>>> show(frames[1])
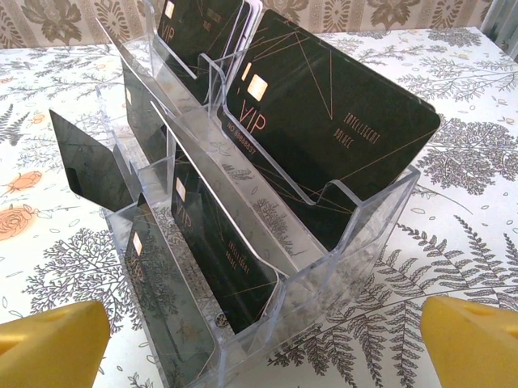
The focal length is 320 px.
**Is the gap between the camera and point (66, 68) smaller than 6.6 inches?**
nope

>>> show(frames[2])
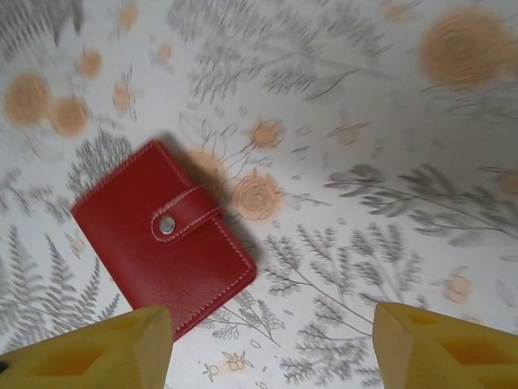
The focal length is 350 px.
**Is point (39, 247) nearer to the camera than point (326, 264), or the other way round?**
point (326, 264)

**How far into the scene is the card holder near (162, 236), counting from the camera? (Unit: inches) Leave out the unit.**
7.9

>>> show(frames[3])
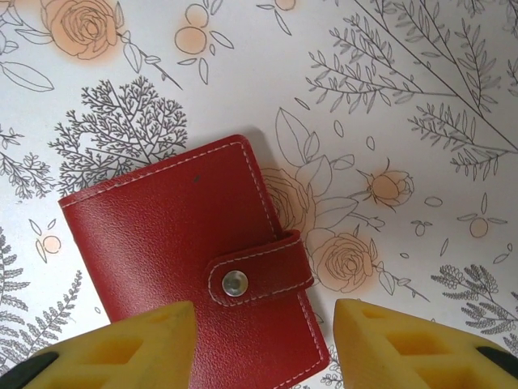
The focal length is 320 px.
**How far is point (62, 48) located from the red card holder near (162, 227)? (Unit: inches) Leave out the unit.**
3.2

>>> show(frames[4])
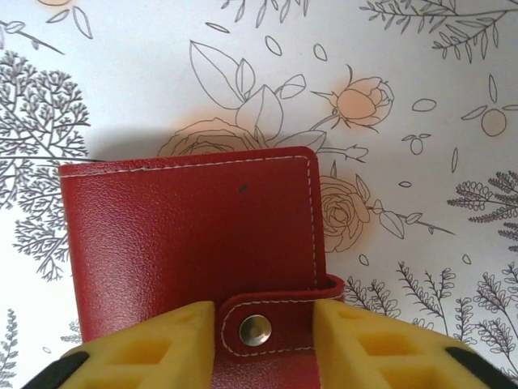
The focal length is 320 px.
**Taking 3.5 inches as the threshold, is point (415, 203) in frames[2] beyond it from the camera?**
yep

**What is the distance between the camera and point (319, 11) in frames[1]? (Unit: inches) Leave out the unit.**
15.0

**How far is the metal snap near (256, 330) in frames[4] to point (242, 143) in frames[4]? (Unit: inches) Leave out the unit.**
2.3

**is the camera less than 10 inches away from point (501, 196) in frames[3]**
yep

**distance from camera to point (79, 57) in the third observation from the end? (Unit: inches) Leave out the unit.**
9.8

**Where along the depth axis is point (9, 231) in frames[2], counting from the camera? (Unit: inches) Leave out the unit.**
10.0

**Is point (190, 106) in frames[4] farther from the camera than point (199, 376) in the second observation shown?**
nope

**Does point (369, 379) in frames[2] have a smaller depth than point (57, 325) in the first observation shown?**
nope

